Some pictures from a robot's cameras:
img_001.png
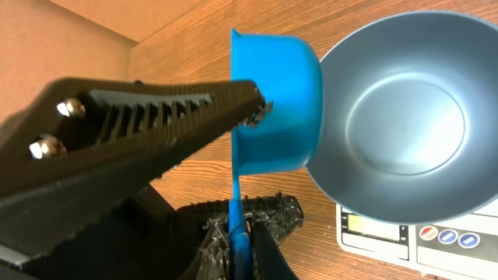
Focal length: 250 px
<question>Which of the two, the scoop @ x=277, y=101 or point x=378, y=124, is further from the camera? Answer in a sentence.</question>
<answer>Of the scoop @ x=277, y=101 and point x=378, y=124, the one with the larger depth is point x=378, y=124.</answer>
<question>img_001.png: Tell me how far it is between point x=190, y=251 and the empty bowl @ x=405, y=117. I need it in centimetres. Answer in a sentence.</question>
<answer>Measured in 3D, the distance from point x=190, y=251 to the empty bowl @ x=405, y=117 is 23.1 centimetres.</answer>
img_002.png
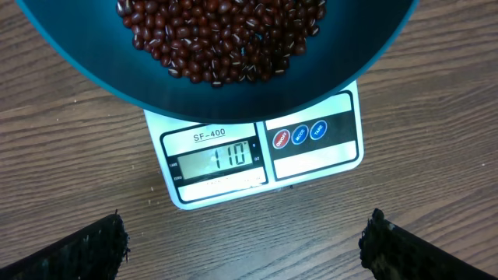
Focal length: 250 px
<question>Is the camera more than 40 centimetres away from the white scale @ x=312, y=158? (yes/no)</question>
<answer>no</answer>
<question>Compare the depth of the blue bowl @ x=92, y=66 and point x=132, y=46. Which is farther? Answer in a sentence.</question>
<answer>Of the two, the blue bowl @ x=92, y=66 and point x=132, y=46, the farther is point x=132, y=46.</answer>
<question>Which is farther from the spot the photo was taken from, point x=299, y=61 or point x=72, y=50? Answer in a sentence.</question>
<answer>Of point x=299, y=61 and point x=72, y=50, the one with the larger depth is point x=299, y=61.</answer>
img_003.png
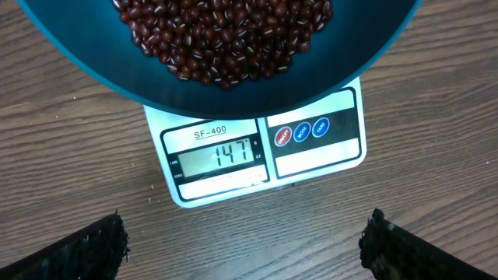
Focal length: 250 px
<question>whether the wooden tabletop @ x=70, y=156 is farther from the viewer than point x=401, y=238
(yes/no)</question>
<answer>yes</answer>
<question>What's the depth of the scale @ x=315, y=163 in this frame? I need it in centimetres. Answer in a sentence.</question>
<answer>The camera is separated from the scale @ x=315, y=163 by 19.3 centimetres.</answer>
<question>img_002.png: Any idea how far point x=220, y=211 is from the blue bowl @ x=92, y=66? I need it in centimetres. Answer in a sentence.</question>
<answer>The estimated distance from the blue bowl @ x=92, y=66 to point x=220, y=211 is 14.5 centimetres.</answer>
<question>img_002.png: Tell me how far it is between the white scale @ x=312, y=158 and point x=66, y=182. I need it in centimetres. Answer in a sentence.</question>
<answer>The vector from the white scale @ x=312, y=158 to point x=66, y=182 has a length of 19.1 centimetres.</answer>
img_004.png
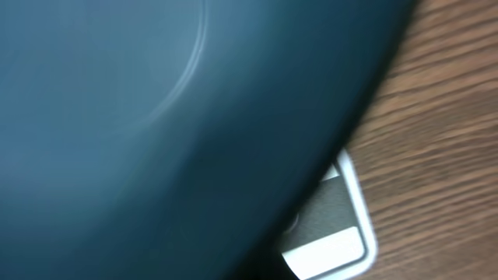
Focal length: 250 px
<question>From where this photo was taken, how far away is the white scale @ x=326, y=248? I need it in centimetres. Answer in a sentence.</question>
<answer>In this image, the depth of the white scale @ x=326, y=248 is roughly 11.0 centimetres.</answer>
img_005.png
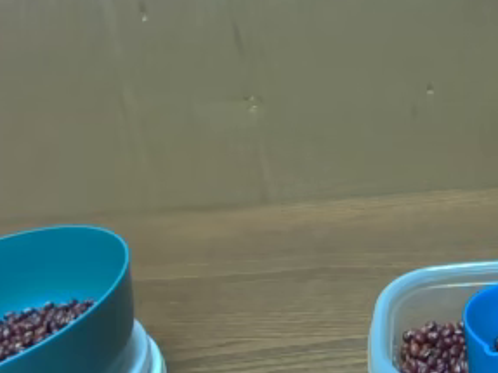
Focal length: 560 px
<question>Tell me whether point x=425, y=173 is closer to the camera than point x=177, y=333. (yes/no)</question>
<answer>no</answer>
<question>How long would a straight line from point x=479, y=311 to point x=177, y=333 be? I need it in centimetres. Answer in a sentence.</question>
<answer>The real-world distance between point x=479, y=311 and point x=177, y=333 is approximately 24.1 centimetres.</answer>
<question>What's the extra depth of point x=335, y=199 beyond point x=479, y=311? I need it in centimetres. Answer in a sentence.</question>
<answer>The extra depth of point x=335, y=199 over point x=479, y=311 is 33.0 centimetres.</answer>
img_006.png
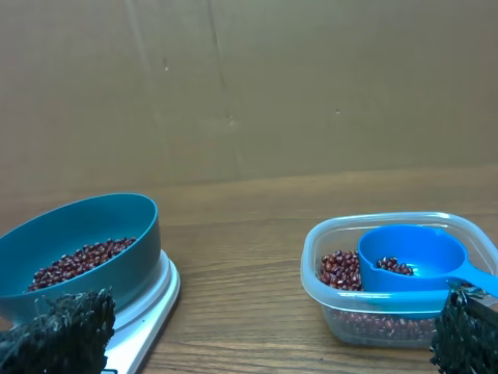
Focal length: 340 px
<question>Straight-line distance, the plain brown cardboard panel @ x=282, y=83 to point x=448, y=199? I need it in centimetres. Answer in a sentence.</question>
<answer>A string stretched from the plain brown cardboard panel @ x=282, y=83 to point x=448, y=199 would measure 32.1 centimetres.</answer>
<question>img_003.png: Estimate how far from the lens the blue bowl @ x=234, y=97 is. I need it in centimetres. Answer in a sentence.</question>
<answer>The blue bowl @ x=234, y=97 appears at a camera distance of 13.4 centimetres.</answer>
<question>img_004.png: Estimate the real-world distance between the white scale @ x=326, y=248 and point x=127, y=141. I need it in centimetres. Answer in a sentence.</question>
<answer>A string stretched from the white scale @ x=326, y=248 to point x=127, y=141 would measure 10.2 centimetres.</answer>
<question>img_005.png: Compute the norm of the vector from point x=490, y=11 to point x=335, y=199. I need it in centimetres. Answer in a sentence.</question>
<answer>The distance separating point x=490, y=11 and point x=335, y=199 is roughly 25.3 centimetres.</answer>
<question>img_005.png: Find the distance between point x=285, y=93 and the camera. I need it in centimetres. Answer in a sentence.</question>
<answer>Along the camera's viewing axis, point x=285, y=93 is 60.8 centimetres out.</answer>
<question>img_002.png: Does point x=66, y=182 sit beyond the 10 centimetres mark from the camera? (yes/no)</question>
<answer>yes</answer>
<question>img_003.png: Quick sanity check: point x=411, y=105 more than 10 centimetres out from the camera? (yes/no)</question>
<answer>yes</answer>
